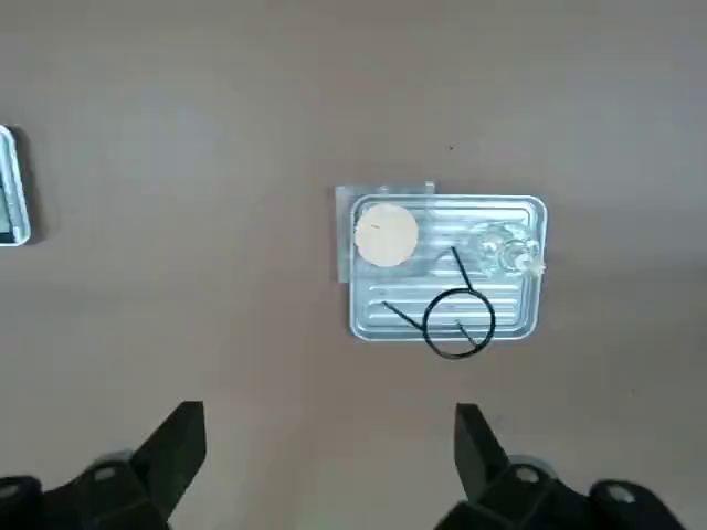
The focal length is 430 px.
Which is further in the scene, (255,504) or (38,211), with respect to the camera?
(255,504)

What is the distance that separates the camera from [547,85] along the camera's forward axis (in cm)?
53.7

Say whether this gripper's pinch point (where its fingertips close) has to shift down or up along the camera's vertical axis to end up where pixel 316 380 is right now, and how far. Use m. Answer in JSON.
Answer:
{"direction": "down", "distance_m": 0.105}

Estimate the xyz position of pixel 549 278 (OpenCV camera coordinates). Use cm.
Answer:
(26.9, 1.1, 59.2)

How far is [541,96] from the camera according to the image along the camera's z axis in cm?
54.0

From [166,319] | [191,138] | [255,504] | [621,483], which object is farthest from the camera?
[255,504]

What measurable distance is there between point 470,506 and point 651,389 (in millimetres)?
709

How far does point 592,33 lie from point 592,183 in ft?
0.603

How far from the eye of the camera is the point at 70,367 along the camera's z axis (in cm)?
59.3

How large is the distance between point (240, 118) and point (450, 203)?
0.944ft

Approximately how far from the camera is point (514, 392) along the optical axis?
62.7 centimetres

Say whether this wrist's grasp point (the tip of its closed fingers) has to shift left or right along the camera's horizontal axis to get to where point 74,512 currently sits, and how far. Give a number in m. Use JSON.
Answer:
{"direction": "left", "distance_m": 0.050}

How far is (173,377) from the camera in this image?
0.602 m

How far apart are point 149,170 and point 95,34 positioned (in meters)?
0.165

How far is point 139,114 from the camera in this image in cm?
52.7

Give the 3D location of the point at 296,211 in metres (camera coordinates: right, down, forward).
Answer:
(-0.077, -0.078, 0.560)

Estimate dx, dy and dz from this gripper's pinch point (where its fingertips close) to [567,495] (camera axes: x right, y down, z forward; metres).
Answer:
(0.057, 0.001, -0.059)

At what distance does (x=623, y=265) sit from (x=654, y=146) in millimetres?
161

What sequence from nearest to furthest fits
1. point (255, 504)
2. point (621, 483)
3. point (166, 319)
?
point (621, 483)
point (166, 319)
point (255, 504)

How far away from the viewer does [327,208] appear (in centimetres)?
56.1

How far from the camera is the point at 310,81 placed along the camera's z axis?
526mm

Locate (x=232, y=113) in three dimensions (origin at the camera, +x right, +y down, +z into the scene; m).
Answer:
(-0.153, -0.197, 0.531)

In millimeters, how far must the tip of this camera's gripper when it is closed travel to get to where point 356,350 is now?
452

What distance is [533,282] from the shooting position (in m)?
0.585

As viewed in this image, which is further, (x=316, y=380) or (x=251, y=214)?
(x=316, y=380)

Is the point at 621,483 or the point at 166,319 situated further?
the point at 166,319

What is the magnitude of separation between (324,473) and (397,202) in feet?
1.365
